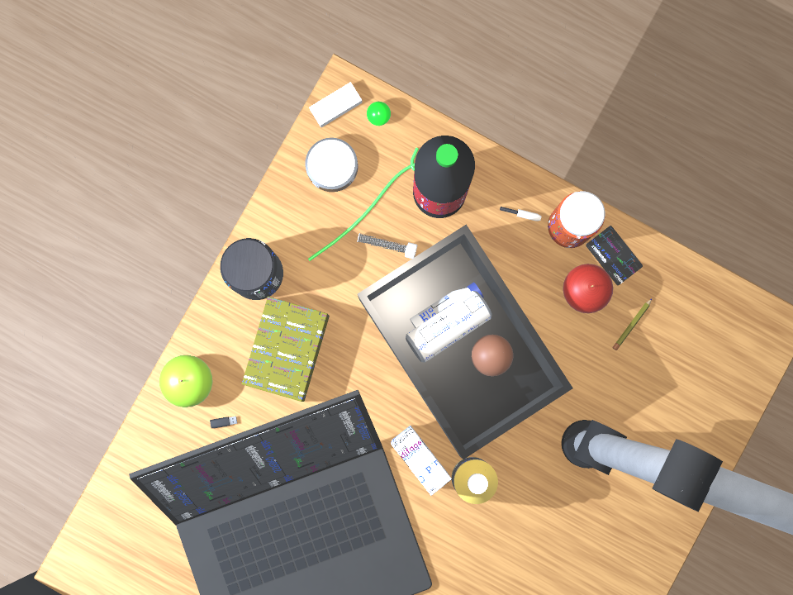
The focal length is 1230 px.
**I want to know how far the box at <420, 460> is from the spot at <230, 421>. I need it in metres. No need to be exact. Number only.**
0.4

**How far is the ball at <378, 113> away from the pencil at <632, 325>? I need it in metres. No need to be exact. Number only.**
0.5

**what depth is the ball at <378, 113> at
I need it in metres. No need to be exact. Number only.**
2.0

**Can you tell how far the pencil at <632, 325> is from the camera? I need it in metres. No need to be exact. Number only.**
2.0

